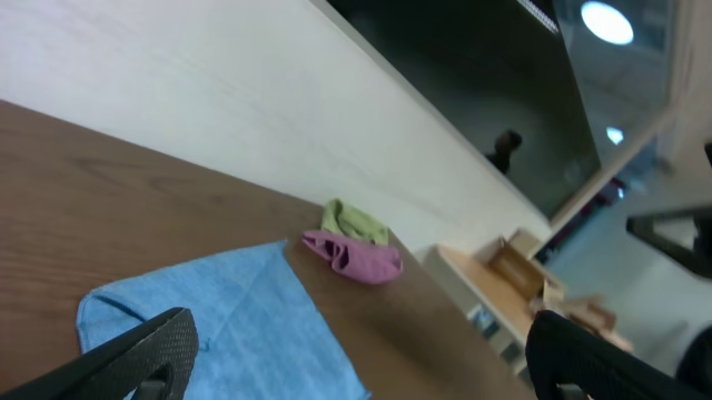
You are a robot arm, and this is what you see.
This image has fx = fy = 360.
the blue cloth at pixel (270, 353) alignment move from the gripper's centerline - left 4.0 inches, then down 10.6 inches
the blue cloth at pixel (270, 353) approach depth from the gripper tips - 8.8 inches
